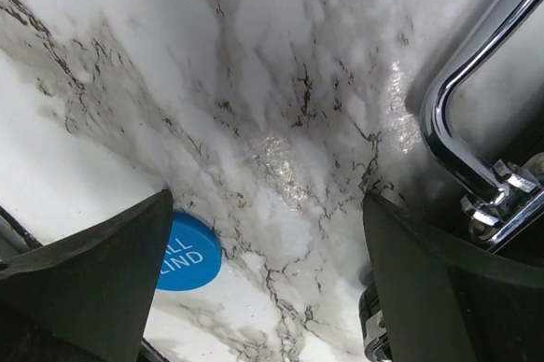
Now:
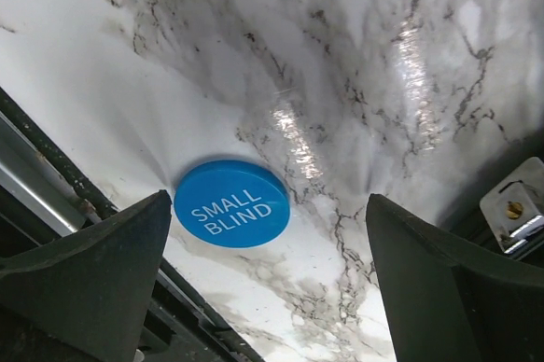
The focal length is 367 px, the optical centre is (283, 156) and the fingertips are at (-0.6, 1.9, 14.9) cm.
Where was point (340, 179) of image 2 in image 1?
[264, 239]
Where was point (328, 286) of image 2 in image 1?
[268, 333]
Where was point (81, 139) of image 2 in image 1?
[24, 202]
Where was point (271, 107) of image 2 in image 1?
[193, 178]
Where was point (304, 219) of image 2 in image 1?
[236, 272]
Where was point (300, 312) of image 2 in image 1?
[245, 357]
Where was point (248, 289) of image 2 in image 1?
[192, 335]
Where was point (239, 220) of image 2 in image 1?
[173, 265]
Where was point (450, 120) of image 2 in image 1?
[355, 190]
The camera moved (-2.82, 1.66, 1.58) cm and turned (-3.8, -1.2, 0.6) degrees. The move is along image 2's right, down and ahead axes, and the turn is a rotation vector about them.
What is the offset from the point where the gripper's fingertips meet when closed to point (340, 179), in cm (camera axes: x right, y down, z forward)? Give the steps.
Match in image 1: (264, 239)
Lens distortion: small
Corrected for the turn = (264, 239) rotated by (3.8, 1.2, -0.6) degrees = (273, 214)
Shift in x = 273 - 340 = -67 px
Pixels from centre = 273 - 283 = -10 px
Depth = (focal length * move right - pixels from centre * move ahead) / shift = (367 * (-2.82) - (-10) * 1.58) / (-67) = (-1034.94 - (-15.8)) / (-67) = -1019.14 / (-67) = 15.2 cm
Right of the camera = (x - centre x) * depth / focal length = (340 - 283) * 15.2 / 367 = 2.4 cm
Down from the camera = (y - centre y) * depth / focal length = (179 - 156) * 15.2 / 367 = 1.0 cm
From the fingertips = (right, down, depth) - fingertips = (2.4, 1.0, 15.2) - (-0.6, 1.9, 14.9) = (3.0, -0.9, 0.3) cm
If I closed now, would that point be between the fingertips? maybe
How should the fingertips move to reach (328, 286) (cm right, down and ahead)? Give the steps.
Match in image 1: (268, 333)
Lens distortion: small
Corrected for the turn = (268, 333) rotated by (3.8, 1.2, -0.6) degrees = (278, 304)
Shift in x = 278 - 328 = -50 px
Pixels from centre = 278 - 283 = -5 px
Depth = (focal length * move right - pixels from centre * move ahead) / shift = (367 * (-2.82) - (-5) * 1.58) / (-50) = (-1034.94 - (-7.9)) / (-50) = -1027.04 / (-50) = 20.5 cm
Right of the camera = (x - centre x) * depth / focal length = (328 - 283) * 20.5 / 367 = 2.5 cm
Down from the camera = (y - centre y) * depth / focal length = (286 - 156) * 20.5 / 367 = 7.3 cm
From the fingertips = (right, down, depth) - fingertips = (2.5, 7.3, 20.5) - (-0.6, 1.9, 14.9) = (3.1, 5.4, 5.6) cm
If I closed now, would that point be between the fingertips? no
